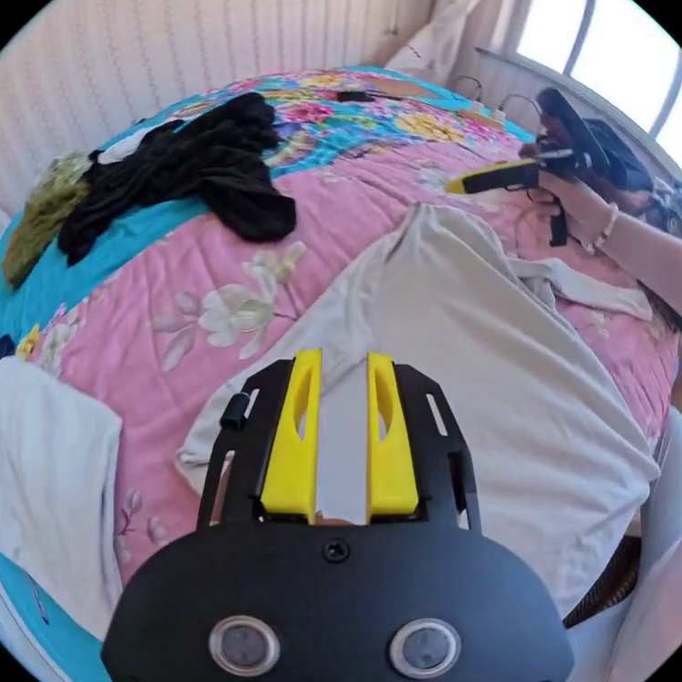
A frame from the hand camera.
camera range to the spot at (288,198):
31.4 centimetres
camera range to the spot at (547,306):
30.5 centimetres
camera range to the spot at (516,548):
17.5 centimetres
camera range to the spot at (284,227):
31.4 centimetres
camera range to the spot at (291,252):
31.0 centimetres
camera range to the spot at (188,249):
31.3 centimetres
